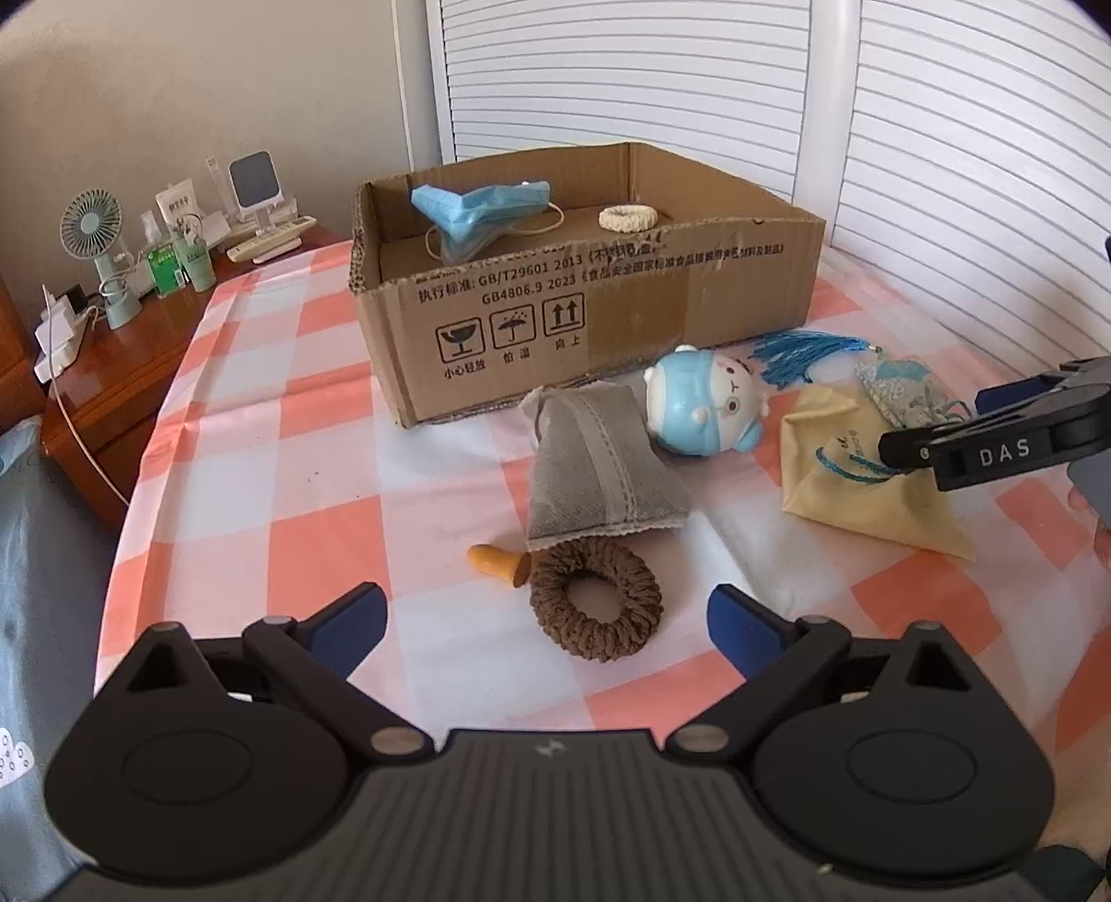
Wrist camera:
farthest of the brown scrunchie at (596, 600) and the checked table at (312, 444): checked table
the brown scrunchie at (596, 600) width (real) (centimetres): 4.5
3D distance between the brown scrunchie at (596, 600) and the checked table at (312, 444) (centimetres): 16.6
